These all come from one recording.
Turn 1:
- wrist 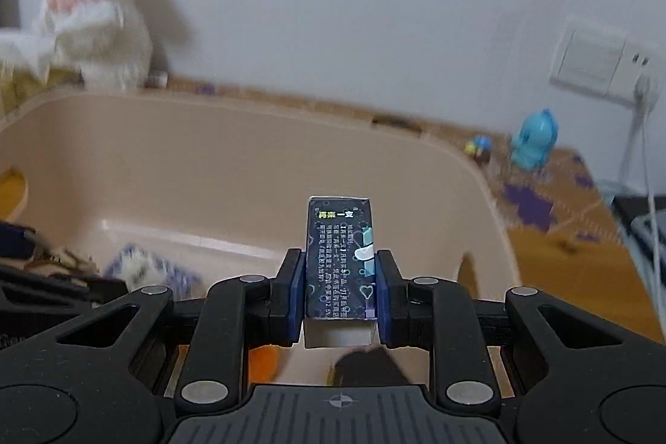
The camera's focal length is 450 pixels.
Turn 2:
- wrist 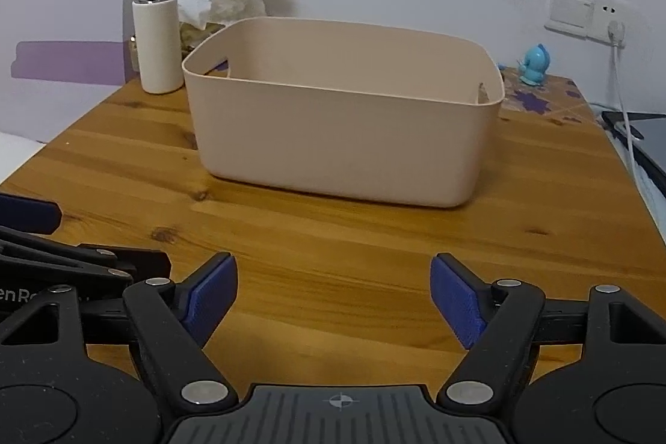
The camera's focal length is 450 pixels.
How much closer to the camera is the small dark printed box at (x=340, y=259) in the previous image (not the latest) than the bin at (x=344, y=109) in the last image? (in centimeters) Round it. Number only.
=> 23
